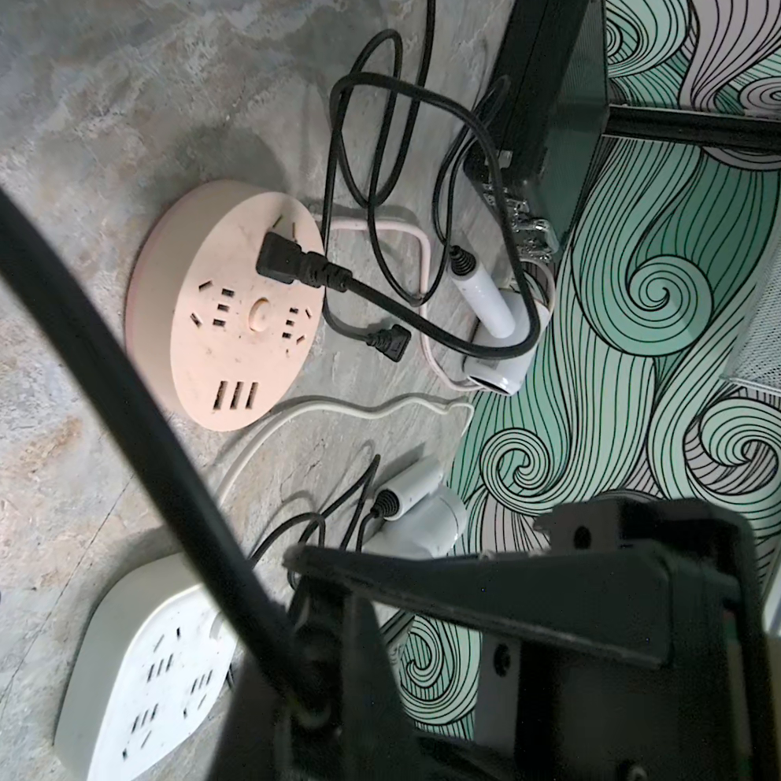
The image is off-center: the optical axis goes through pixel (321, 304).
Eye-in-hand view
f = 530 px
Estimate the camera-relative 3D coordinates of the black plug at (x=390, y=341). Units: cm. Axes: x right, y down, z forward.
6.1, 1.6, 42.9
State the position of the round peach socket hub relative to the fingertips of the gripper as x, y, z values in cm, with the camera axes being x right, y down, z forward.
-4.0, -4.7, 13.4
